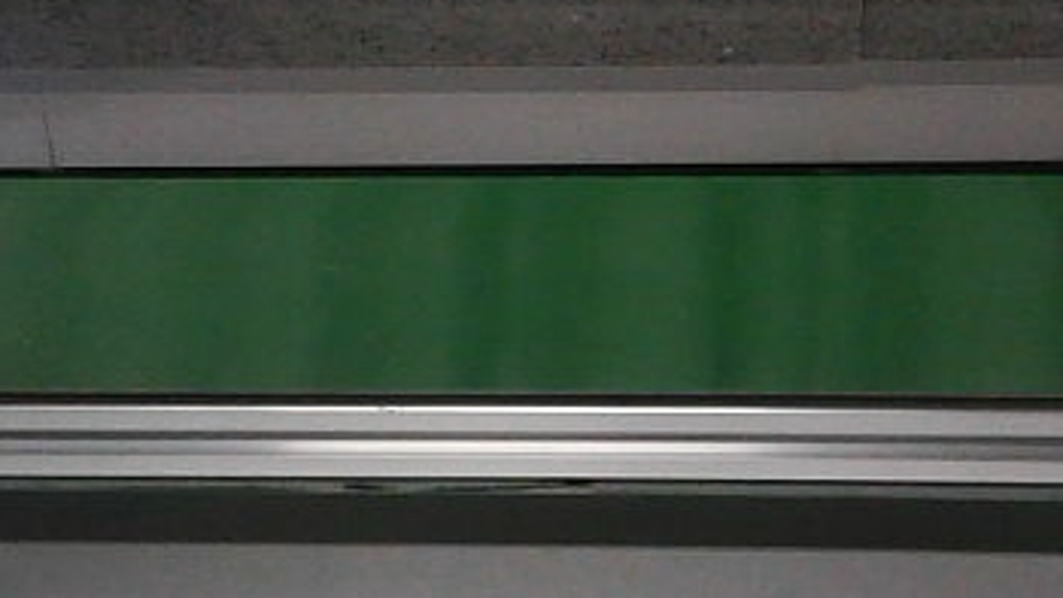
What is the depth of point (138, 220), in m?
0.465
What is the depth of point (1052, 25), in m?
0.644
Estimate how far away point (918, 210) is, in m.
0.457
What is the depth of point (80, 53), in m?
0.670
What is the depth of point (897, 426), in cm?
35.6
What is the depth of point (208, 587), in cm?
40.4
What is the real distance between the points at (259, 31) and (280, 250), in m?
0.256
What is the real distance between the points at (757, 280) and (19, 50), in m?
0.416
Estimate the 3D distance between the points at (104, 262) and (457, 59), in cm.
26.8
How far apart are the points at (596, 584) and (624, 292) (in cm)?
7.9
